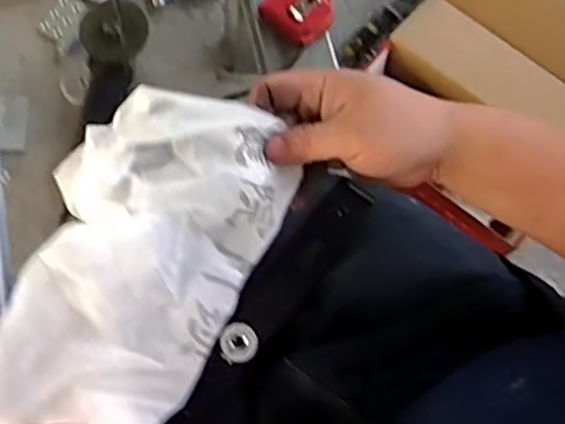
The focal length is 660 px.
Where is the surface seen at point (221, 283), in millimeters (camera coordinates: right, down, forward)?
(-37, 43, 399)

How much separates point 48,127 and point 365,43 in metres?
0.554

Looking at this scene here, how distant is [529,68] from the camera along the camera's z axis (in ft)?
3.600

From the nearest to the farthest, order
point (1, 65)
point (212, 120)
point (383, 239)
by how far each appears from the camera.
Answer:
1. point (212, 120)
2. point (383, 239)
3. point (1, 65)

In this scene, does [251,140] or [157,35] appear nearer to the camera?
[251,140]

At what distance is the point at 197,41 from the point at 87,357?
81.6 centimetres

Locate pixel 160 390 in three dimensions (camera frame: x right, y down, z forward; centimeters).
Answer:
(-6.9, 10.1, 37.1)

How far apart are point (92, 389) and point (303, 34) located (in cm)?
47.9

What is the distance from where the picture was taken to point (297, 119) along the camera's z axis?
0.437 m

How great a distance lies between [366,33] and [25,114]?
0.592m

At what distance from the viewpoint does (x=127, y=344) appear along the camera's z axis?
0.379 metres

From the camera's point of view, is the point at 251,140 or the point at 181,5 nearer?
the point at 251,140

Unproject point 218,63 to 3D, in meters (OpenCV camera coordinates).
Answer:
(-0.109, -0.252, 1.101)

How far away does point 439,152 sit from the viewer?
411 millimetres

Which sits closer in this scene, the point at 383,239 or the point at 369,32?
the point at 383,239

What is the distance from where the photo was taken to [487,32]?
1.100m

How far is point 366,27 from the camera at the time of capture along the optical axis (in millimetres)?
1135

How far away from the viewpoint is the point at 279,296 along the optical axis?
54.3 cm

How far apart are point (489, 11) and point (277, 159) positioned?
2.625ft

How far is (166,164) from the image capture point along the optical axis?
40.5 cm

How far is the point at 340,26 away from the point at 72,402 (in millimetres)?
895

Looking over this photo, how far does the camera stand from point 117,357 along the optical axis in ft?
1.238

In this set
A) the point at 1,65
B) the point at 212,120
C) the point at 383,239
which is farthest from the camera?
the point at 1,65
